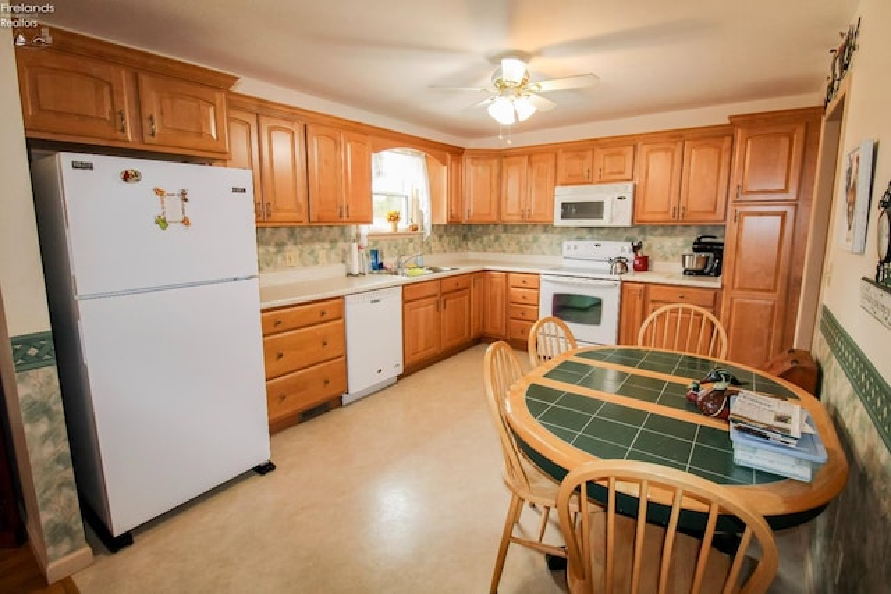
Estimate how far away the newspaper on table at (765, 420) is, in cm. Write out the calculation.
Endpoints: (729, 408), (802, 427)
Real span ≈ 22.6 cm
Apparent span = √((802 - 729)² + (427 - 408)²) = 75 px
Focal length ≈ 440 px
Depth = focal length × real span / apparent span = 440 × 22.6 / 75 = 132.6 cm
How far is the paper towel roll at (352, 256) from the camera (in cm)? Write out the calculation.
Endpoints: (353, 241), (353, 275)
Real span ≈ 31.0 cm
Apparent span = 275 - 241 = 34 px
Depth = focal length × real span / apparent span = 440 × 31.0 / 34 = 401.2 cm
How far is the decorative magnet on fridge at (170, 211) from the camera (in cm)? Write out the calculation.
Endpoints: (162, 188), (162, 229)
Real span ≈ 18.8 cm
Apparent span = 229 - 188 = 41 px
Depth = focal length × real span / apparent span = 440 × 18.8 / 41 = 201.8 cm
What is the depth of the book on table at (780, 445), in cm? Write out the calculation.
Endpoints: (729, 437), (820, 437)
Real span ≈ 24.6 cm
Apparent span = 820 - 729 = 91 px
Depth = focal length × real span / apparent span = 440 × 24.6 / 91 = 118.9 cm
